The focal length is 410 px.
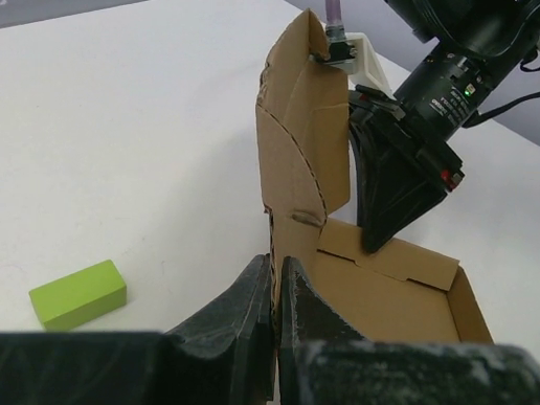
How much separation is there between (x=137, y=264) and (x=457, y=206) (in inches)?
13.55

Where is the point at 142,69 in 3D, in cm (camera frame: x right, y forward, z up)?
(-14.5, 48.2, 15.2)

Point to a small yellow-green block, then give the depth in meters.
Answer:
(79,293), 0.255 meters

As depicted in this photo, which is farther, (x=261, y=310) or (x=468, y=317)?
(x=468, y=317)

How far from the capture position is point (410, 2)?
291 millimetres

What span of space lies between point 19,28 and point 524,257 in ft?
2.000

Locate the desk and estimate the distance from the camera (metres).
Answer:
[111, 119], 0.410 metres

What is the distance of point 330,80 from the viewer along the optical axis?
0.911 feet

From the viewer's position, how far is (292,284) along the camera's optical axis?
109mm

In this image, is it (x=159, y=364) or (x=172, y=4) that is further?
(x=172, y=4)

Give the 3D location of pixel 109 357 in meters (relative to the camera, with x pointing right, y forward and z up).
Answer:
(-0.013, 0.034, -0.013)

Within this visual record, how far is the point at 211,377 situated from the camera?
4.6 centimetres

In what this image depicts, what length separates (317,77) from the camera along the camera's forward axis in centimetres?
26.9

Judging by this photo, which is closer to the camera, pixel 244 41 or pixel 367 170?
pixel 367 170

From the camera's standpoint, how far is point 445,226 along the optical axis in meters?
0.422

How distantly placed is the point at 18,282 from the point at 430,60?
13.01 inches

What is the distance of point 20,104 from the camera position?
394 millimetres

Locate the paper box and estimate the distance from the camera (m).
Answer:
[394, 301], 0.329 m

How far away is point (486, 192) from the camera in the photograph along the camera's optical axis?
19.11 inches

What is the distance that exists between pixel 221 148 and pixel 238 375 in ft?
1.233
